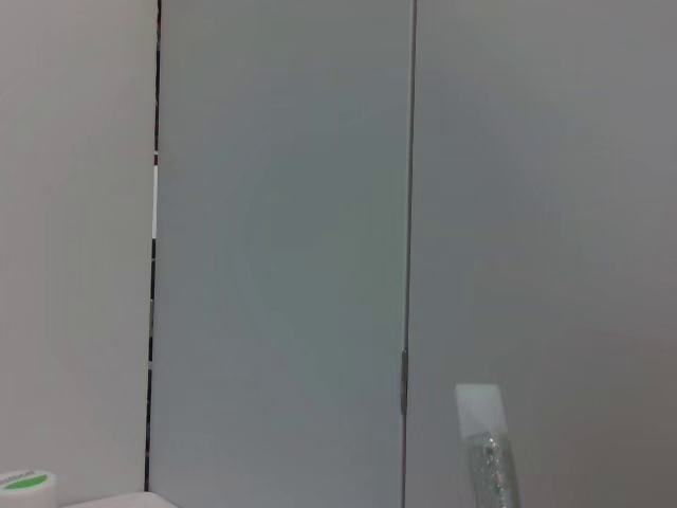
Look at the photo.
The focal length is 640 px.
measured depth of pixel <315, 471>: 550 millimeters
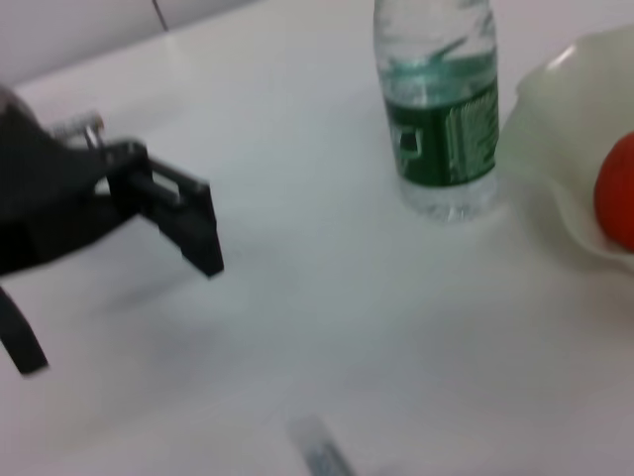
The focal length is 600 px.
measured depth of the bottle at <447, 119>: 298 millimeters
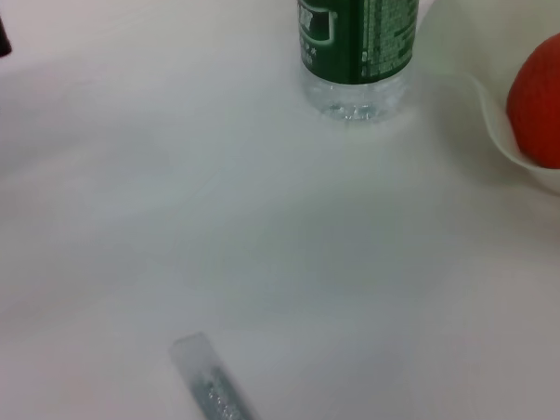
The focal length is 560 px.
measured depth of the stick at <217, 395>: 202 millimeters
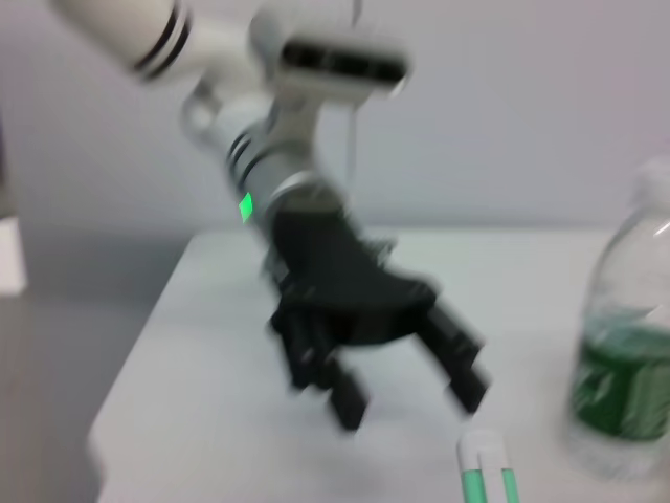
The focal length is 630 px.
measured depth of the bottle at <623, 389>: 351 millimeters
